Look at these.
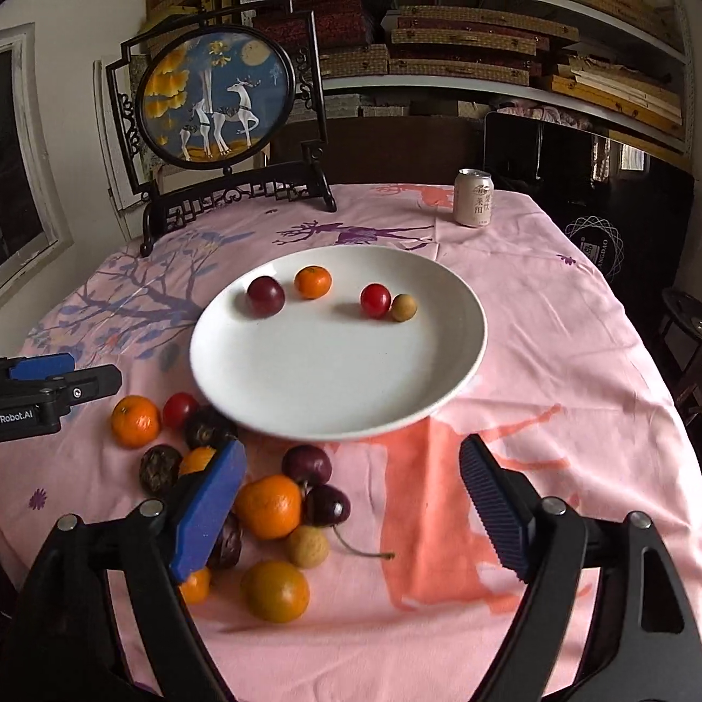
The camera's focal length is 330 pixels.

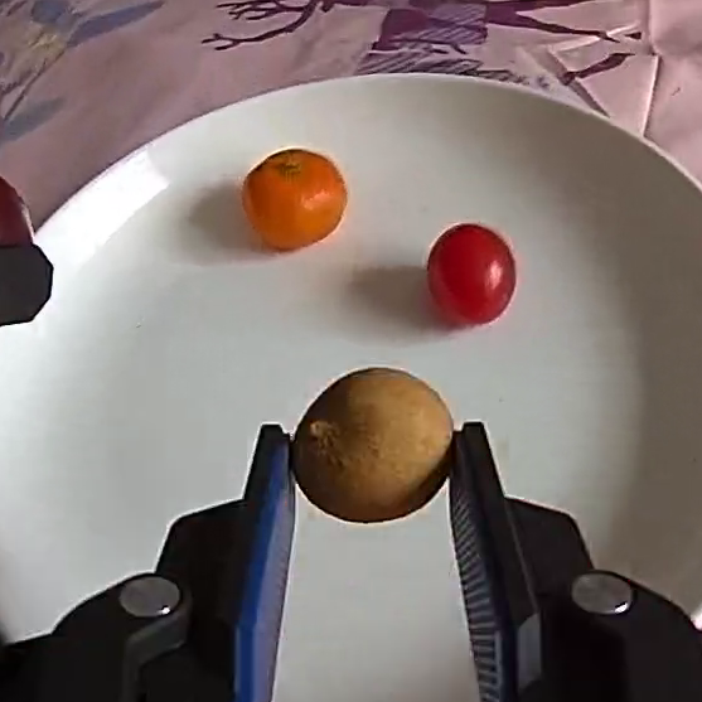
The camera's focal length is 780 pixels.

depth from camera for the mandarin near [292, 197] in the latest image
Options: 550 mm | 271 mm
271 mm
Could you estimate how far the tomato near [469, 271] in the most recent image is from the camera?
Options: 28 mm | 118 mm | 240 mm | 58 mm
240 mm
